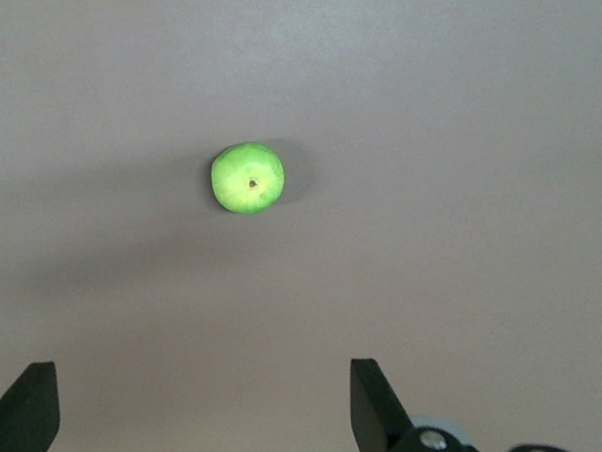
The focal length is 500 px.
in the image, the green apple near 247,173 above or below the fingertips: Above.
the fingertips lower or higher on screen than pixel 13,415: Higher.
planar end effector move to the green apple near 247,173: 2.5 cm to the right; 3.5 cm up.
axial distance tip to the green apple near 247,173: 35.4 cm.
